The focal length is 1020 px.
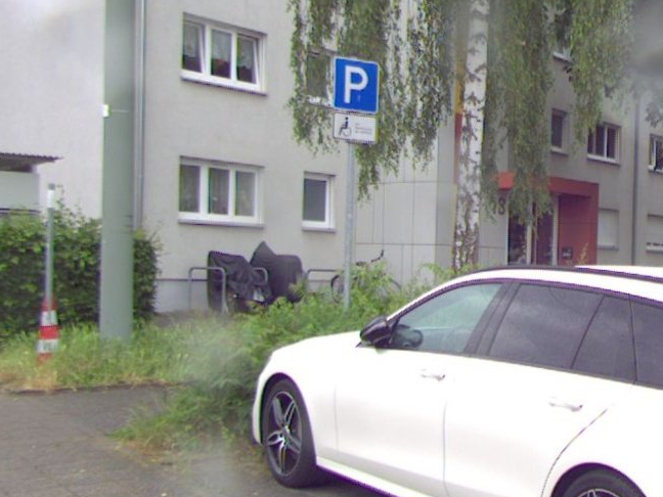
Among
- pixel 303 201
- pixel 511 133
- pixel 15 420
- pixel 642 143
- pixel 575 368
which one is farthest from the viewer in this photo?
pixel 642 143

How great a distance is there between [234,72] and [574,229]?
901cm

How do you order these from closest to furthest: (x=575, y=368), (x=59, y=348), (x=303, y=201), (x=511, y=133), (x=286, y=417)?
1. (x=575, y=368)
2. (x=286, y=417)
3. (x=59, y=348)
4. (x=511, y=133)
5. (x=303, y=201)

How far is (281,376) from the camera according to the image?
6898 millimetres

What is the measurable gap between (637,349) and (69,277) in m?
11.1

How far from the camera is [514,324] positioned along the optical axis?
15.9ft

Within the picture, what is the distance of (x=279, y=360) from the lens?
22.1 ft

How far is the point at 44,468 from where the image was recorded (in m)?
6.88

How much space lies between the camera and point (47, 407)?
9.03 metres

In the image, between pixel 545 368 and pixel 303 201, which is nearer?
pixel 545 368

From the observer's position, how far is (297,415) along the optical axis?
21.3 ft

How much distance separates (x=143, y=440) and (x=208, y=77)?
14152mm

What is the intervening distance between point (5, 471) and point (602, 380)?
4.09 meters

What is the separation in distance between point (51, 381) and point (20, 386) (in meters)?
0.27

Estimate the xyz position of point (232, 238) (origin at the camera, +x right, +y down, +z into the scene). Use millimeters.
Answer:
(-1873, -173, 21169)

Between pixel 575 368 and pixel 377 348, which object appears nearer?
pixel 575 368

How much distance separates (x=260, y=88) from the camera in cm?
2179

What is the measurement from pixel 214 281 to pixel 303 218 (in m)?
3.32

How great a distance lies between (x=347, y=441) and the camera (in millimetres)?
5993

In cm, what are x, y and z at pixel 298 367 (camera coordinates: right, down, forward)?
(-19, 72, 648)

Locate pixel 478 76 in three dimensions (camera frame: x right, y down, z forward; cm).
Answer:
(188, -213, 1296)

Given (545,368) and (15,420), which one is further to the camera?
(15,420)

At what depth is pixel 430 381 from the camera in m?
5.24
